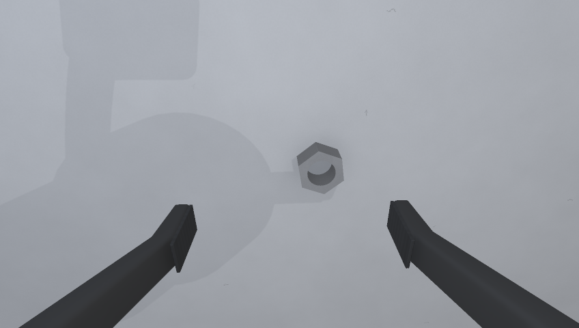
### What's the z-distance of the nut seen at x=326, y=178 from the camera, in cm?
19 cm

